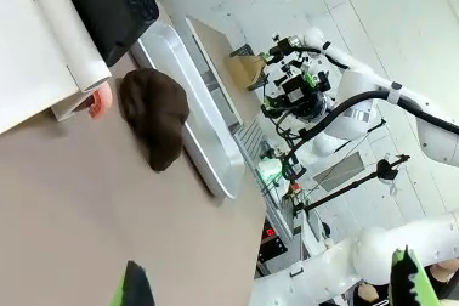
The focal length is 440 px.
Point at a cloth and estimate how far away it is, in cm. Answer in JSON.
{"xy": [154, 115], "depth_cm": 54.7}
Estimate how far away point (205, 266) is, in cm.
57.5
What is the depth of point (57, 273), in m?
0.299
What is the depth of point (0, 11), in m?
0.287
